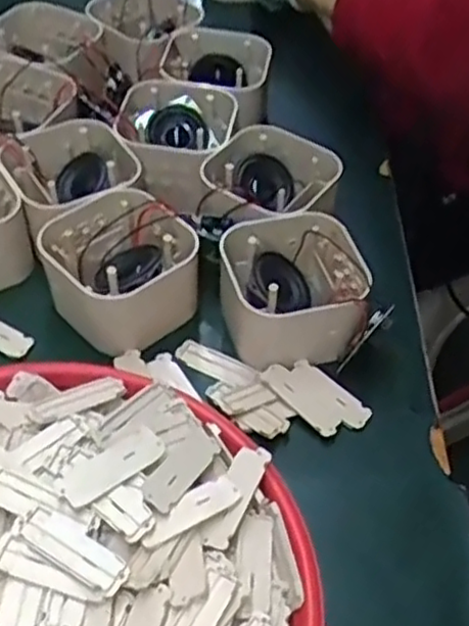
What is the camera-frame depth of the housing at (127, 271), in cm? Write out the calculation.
Edge pixels: (117, 189), (117, 355)
True size parallel to the image plane ~ 11.5 cm
Size in the image = 355 - 189 = 166 px
Focal length ~ 710 px
Depth = focal length * true size / size in the image = 710 * 11.5 / 166 = 49.2 cm
